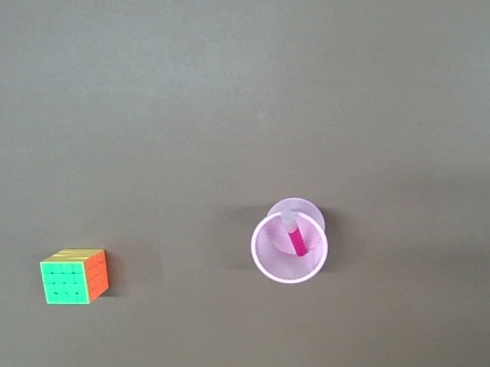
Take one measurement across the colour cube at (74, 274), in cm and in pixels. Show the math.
Actual size ≈ 7.5 cm
Edges: (74, 249), (74, 303)
Apparent size = 303 − 249 = 54 px
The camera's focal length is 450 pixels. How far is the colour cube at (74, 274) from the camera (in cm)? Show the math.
Distance from the camera = focal length × actual size ÷ apparent size = 450 × 7.5 ÷ 54 = 62.5 cm
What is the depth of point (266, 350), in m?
0.68
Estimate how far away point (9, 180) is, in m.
0.62
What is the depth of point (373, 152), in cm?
59.6
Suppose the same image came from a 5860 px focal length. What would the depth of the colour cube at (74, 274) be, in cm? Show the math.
Distance from the camera = focal length × actual size ÷ apparent size = 5860 × 7.5 ÷ 54 = 813.9 cm
